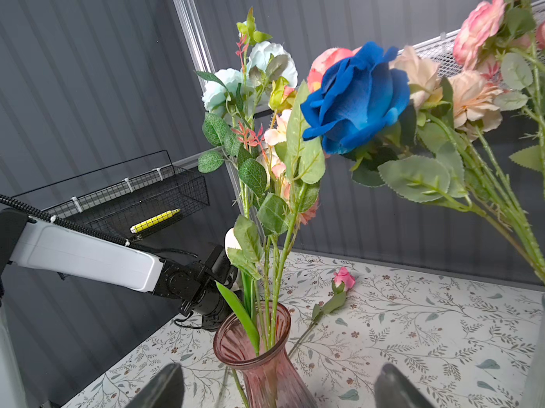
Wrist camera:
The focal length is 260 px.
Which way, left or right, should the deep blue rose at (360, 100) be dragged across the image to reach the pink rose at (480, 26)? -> right
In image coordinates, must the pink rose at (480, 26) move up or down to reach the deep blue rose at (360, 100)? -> down
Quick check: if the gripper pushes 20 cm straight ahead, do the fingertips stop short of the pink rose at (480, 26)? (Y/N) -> Y
